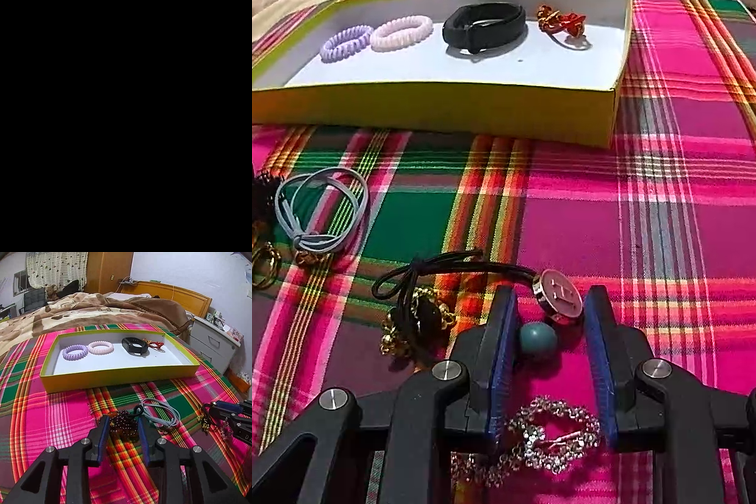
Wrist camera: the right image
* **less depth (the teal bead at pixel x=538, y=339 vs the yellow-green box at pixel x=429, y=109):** the teal bead
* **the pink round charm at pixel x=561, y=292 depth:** 12.3 centimeters
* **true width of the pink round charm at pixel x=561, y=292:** 1.9 centimeters
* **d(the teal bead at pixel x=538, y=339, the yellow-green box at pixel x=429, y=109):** 12.5 centimeters
